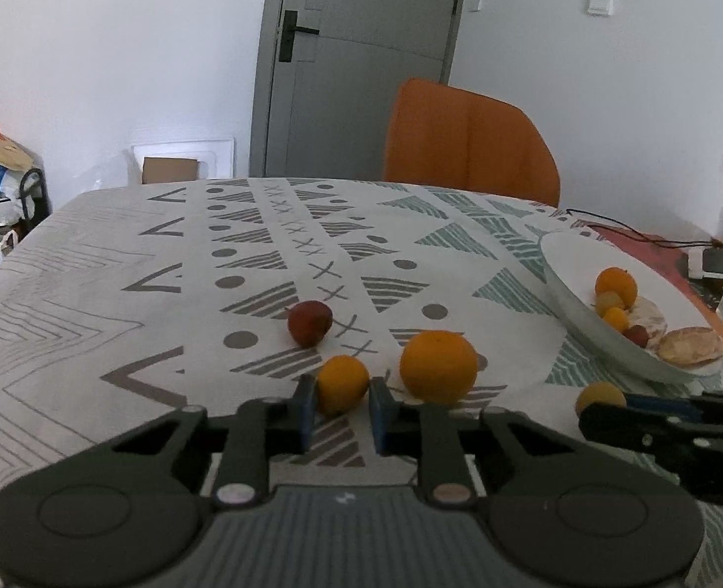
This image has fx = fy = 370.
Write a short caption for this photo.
Gripper and fruit on a patterned tablecloth

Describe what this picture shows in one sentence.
A black gripper reaches over a table with a patterned cloth, with a small orange fruit between its jaws, other round fruits nearby, a white bowl on the right, and an orange-brown chair and grey door behind.

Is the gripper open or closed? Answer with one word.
Open

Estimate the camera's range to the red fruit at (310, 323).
0.190 m

